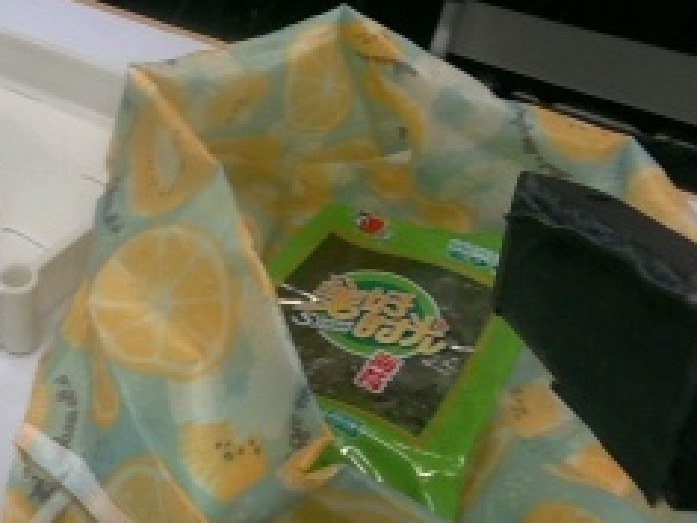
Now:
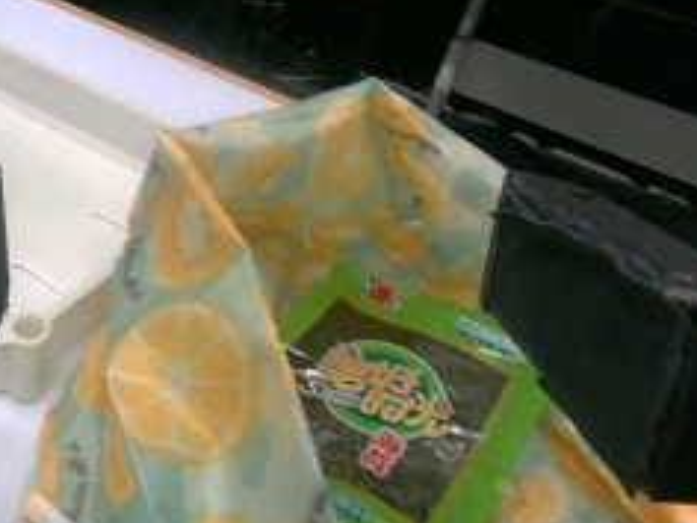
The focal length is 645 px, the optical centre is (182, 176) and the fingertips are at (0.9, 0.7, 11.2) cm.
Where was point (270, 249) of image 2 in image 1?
[258, 192]
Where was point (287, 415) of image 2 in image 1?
[267, 320]
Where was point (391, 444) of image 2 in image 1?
[387, 364]
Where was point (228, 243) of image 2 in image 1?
[202, 167]
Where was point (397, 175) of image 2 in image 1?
[378, 106]
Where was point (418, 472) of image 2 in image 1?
[414, 386]
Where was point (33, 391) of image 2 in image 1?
[28, 344]
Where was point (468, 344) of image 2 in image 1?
[461, 265]
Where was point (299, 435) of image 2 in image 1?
[279, 338]
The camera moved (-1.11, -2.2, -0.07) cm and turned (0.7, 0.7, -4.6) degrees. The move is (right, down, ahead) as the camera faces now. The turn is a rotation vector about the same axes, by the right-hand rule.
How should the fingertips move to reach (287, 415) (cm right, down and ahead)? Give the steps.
Match in image 1: (267, 320)
Lens distortion: small
Without the rotation = (267, 320) rotated by (-0.7, -0.7, 4.6) degrees = (247, 334)
Disparity in y = 334 - 415 = -81 px
Pixels from centre = 334 - 176 = 158 px
Depth = (focal length · move down - pixels from centre · move ahead) / disparity = (645 · (-2.2) - 158 · (-0.07)) / (-81) = (-1419 - (-11.06)) / (-81) = -1407.94 / (-81) = 17.4 cm
Right of the camera = (x - centre x) · depth / focal length = (287 - 182) · 17.4 / 645 = 2.8 cm
Down from the camera = (y - centre y) · depth / focal length = (415 - 176) · 17.4 / 645 = 6.4 cm
Offset = (right, down, depth) - fingertips = (2.8, 6.4, 17.4) - (0.9, 0.7, 11.2) = (1.9, 5.7, 6.2) cm
Between the fingers? no
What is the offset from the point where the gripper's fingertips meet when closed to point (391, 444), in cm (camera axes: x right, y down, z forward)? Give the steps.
Match in image 1: (387, 364)
Lens distortion: small
Without the rotation = (387, 364) rotated by (-0.7, -0.7, 4.6) degrees = (363, 387)
Disparity in y = 387 - 444 = -57 px
Pixels from centre = 387 - 176 = 211 px
Depth = (focal length · move down - pixels from centre · move ahead) / disparity = (645 · (-2.2) - 211 · (-0.07)) / (-57) = (-1419 - (-14.77)) / (-57) = -1404.23 / (-57) = 24.6 cm
Right of the camera ≈ 8.1 cm
Down from the camera ≈ 10.4 cm
Offset = (right, down, depth) - fingertips = (8.1, 10.4, 24.6) - (0.9, 0.7, 11.2) = (7.2, 9.7, 13.4) cm
Between the fingers? no
